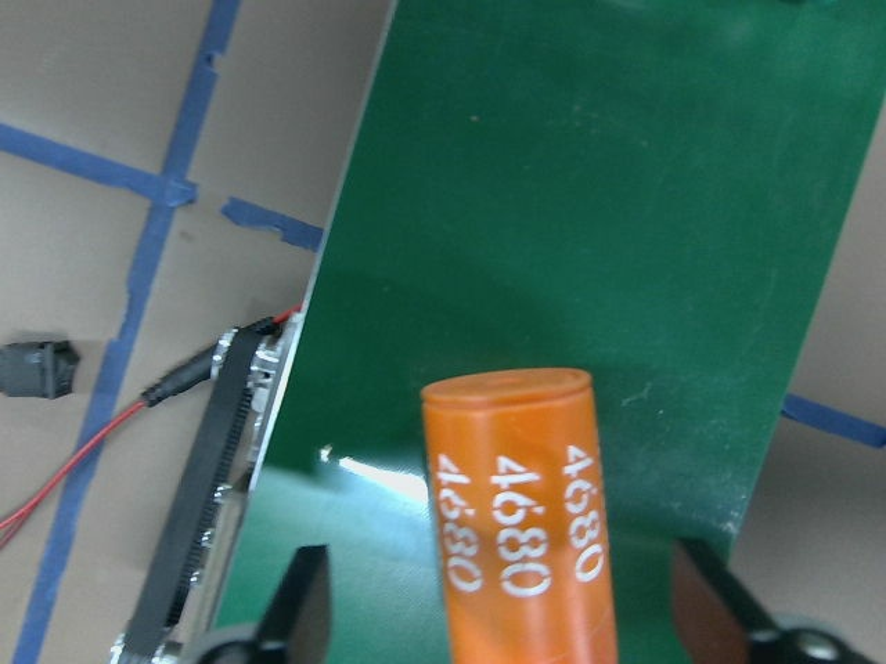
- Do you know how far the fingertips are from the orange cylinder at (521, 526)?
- 1.6 cm
